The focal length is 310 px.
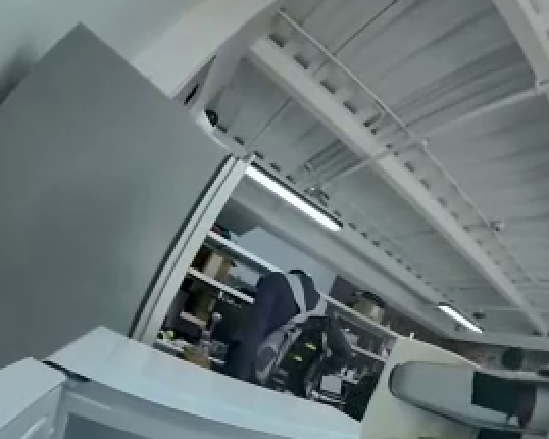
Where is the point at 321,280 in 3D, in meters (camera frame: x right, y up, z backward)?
(0.589, -0.799, -4.096)

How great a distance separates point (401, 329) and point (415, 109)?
2854mm

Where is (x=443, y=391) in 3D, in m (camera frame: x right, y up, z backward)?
(0.082, -0.089, -0.126)

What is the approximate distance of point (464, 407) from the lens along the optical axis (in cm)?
11.3

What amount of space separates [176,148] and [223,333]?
7.008 feet

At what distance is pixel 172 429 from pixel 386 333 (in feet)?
12.374

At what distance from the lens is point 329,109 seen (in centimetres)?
230.9

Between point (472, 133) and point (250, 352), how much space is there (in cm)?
193.6

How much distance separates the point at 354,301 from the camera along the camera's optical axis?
3746 mm

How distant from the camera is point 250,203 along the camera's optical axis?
3.845 metres

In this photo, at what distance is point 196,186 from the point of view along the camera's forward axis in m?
0.792

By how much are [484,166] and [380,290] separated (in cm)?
233.0

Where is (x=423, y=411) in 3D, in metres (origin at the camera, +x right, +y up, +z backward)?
(0.078, -0.111, -0.141)

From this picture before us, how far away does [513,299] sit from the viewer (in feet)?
9.008

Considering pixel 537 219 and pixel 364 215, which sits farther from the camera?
pixel 364 215

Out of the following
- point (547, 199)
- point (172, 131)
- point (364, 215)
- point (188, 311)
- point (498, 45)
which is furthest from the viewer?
point (364, 215)

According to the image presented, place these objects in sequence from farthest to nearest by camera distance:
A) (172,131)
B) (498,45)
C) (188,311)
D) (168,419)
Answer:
(188,311) > (498,45) > (172,131) > (168,419)

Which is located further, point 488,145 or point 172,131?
point 488,145

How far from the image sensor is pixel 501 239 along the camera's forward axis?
2.447m

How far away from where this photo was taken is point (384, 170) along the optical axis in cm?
239.5

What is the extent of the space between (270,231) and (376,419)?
390.4cm

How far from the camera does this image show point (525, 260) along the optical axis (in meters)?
2.422

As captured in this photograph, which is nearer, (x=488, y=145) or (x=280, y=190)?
(x=488, y=145)
